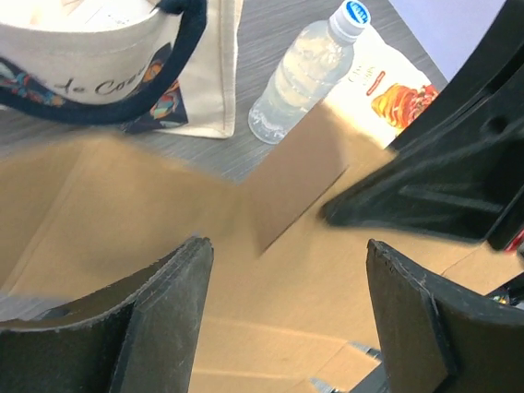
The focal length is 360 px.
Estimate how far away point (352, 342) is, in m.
0.253
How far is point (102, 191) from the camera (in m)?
0.120
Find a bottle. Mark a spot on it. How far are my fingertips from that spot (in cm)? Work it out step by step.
Where the fingertips would meet: pixel (287, 247), depth ≈ 14.9 cm
Bottle: pixel (318, 58), depth ≈ 34.7 cm
Forward = object depth - fingertip depth = 34.7 - 14.9 = 19.8 cm
Right of the fingertips ≈ 2.5 cm
Down from the fingertips ≈ -15.7 cm
Distance = sqrt(forward^2 + right^2 + down^2) = sqrt(19.8^2 + 2.5^2 + (-15.7)^2) = 25.4 cm
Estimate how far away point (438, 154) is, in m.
0.148
